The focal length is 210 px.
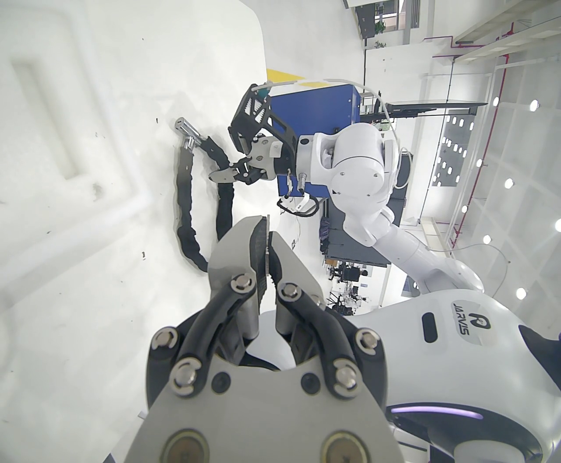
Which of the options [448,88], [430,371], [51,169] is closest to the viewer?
[51,169]

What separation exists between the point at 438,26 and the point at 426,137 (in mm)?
2613

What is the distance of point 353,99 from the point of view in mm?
746

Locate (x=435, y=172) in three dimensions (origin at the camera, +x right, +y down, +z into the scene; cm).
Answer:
(477.3, -180.1, 574.8)

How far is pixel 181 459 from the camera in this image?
0.143ft

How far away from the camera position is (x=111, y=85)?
0.222m

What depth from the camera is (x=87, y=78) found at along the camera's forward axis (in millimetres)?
170

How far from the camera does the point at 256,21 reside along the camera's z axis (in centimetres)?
48.6

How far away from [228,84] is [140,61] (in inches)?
8.11

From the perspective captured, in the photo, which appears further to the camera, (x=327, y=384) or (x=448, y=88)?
(x=448, y=88)

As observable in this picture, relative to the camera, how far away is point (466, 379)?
11.18 inches

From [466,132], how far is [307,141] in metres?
7.508

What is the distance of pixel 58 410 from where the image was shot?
19.4 cm

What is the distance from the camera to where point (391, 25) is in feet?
15.641

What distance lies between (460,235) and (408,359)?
7.598m

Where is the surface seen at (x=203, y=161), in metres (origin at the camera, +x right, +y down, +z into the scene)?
(-0.118, -0.133, 0.374)

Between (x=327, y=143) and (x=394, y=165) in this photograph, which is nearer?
(x=394, y=165)
